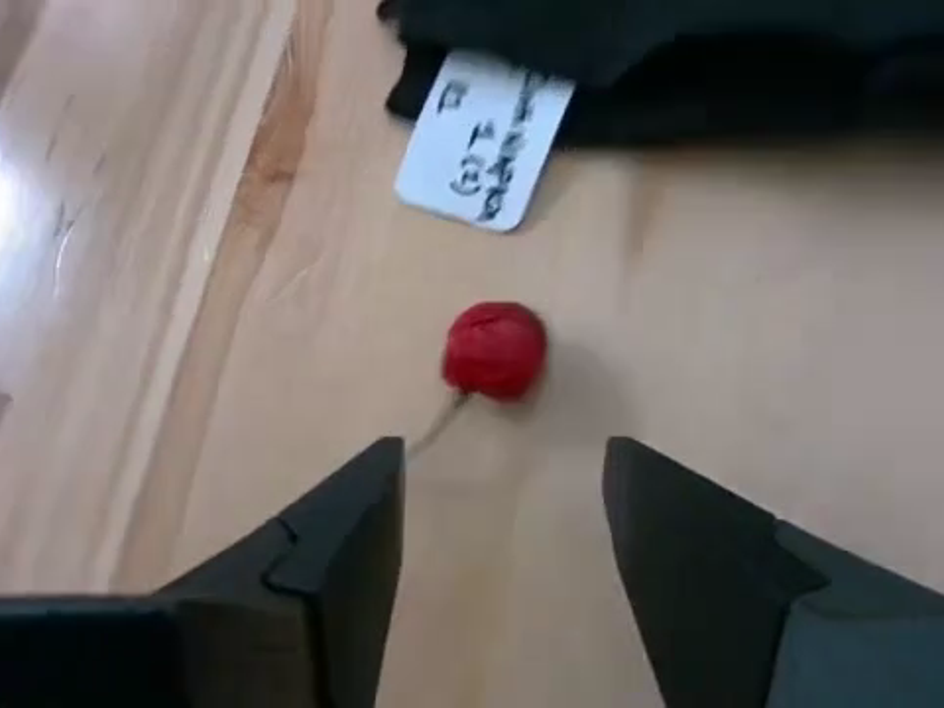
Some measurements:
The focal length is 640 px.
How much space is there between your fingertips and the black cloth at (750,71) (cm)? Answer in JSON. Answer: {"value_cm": 10.9}
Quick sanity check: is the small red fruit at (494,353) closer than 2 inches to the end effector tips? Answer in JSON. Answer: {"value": true}
